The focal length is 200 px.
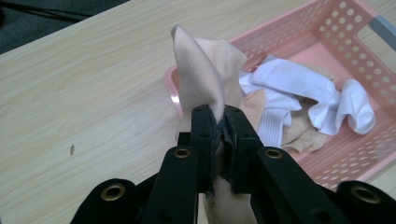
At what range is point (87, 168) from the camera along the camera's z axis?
28.7 cm

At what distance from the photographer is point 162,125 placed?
30.6cm

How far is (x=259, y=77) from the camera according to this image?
0.997 ft

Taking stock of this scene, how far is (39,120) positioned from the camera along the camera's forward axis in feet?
1.018

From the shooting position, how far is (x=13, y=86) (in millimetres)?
330

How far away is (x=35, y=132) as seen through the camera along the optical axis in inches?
11.98

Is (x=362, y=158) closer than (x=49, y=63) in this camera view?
Yes

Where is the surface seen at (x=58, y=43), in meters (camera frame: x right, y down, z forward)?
(-0.248, -0.122, 0.356)

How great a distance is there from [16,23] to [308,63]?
1585mm

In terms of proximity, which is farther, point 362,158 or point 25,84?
point 25,84

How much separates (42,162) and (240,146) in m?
0.328

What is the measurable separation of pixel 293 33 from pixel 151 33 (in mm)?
243

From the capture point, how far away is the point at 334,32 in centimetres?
32.3

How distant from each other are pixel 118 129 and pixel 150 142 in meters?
0.055

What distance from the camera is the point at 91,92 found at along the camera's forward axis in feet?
1.066

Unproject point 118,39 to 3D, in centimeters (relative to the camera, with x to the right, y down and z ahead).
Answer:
(-14.2, -12.9, 35.8)

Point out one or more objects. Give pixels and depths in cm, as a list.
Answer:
- beige fabric sock [199, 75]: 10.9 cm

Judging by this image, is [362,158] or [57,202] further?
[57,202]
